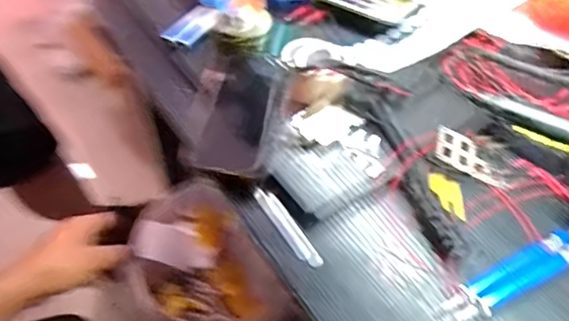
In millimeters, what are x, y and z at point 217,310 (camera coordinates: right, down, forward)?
(-109, 244, 789)

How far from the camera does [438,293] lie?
1.353ft

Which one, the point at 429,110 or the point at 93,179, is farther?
the point at 93,179

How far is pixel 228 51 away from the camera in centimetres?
55.8

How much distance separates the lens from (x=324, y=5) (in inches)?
24.90

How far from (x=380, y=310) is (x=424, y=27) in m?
0.372

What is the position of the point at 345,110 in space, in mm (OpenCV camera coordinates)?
(65, -53, 517)

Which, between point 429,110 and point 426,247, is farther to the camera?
point 429,110

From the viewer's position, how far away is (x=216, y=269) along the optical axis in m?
0.828

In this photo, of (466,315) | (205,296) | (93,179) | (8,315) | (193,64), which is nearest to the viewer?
(466,315)

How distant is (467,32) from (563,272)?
0.325 meters

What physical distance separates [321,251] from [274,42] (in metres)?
0.288

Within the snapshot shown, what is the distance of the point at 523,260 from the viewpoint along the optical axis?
1.364ft

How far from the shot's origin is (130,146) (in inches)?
57.63

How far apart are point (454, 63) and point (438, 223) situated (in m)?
0.229

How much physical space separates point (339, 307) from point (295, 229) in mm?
79

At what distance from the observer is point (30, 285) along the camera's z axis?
19.68 inches

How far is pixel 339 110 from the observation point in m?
0.515

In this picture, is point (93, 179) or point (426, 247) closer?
point (426, 247)

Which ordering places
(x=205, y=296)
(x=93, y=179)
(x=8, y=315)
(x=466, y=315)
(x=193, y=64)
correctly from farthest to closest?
(x=93, y=179)
(x=205, y=296)
(x=193, y=64)
(x=8, y=315)
(x=466, y=315)

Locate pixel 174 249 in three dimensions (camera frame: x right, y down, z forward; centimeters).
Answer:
(-19.3, 15.6, 85.1)

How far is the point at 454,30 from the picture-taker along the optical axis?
2.010 feet

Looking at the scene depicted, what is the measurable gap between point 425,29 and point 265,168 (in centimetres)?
29.9
